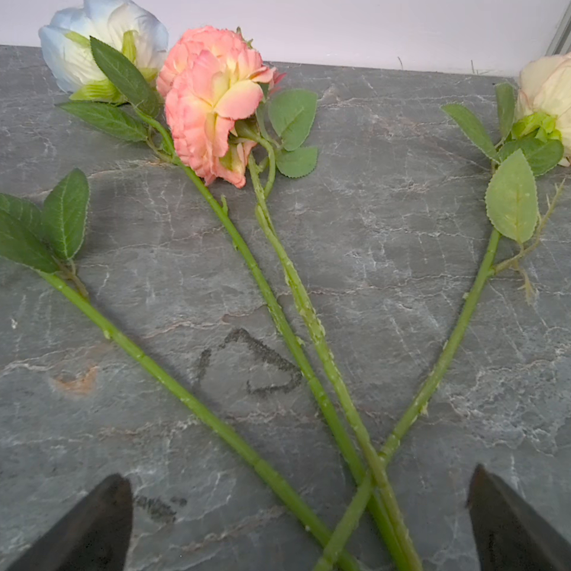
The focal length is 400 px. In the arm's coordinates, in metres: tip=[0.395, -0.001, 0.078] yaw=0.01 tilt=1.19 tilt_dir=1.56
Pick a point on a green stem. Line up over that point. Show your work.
Green stem: pixel (225, 432)
Where the gripper would land: (290, 547)
Error right in the image ~ -0.027 m
Error up in the image ~ 0.037 m
Image right, in the arm's axes = (cos(yaw), sin(yaw)) = (cos(0.01), sin(0.01)) = (1.000, 0.010)
Image up, in the arm's axes = (-sin(yaw), cos(yaw)) = (-0.010, 1.000)
Move = error right * image right + error up * image up = -0.027 * (1.000, 0.010) + 0.037 * (-0.010, 1.000) = (-0.027, 0.037) m
Goal = tip + move = (0.395, -0.001) + (-0.027, 0.037) = (0.368, 0.036) m
Length of the move = sqrt((-0.027)**2 + 0.037**2) = 0.046 m
Already lined up (within 0.02 m)? 0.046 >= 0.02, so no
